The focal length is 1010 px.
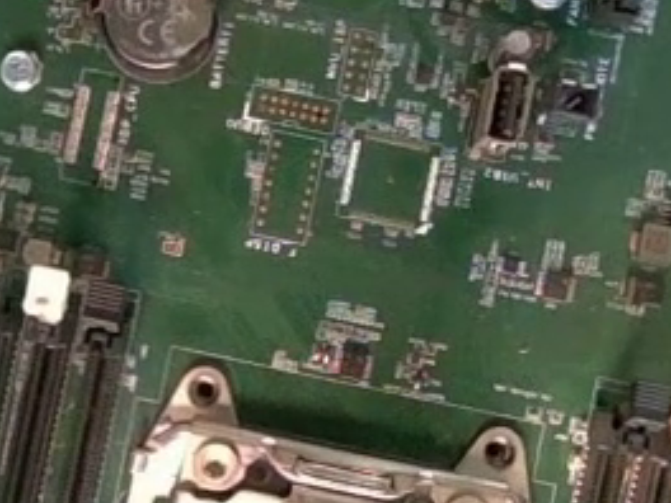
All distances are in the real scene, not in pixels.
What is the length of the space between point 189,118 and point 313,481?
7.1 centimetres

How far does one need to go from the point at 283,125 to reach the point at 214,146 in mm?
13

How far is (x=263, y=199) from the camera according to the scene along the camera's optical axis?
0.189 m

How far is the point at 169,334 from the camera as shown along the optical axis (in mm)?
186

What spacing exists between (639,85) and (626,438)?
0.219 feet

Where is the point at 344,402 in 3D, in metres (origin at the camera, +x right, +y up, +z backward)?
(0.001, -0.028, -0.187)

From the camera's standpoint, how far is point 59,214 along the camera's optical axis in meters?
0.186

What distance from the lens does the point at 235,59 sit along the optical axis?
19.1 cm

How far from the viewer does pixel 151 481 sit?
18.2cm

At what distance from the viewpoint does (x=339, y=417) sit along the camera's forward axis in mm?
187

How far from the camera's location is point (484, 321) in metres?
0.190

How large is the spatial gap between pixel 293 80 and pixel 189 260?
39 millimetres

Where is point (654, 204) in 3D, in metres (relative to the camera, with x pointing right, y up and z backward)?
(0.059, 0.009, -0.194)

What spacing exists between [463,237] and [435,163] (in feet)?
0.048

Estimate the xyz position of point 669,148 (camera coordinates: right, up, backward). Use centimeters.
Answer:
(6.2, 1.9, -19.5)

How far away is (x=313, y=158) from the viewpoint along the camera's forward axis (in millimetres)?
191

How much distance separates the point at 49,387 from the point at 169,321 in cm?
2.5

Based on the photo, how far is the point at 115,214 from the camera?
0.614 ft
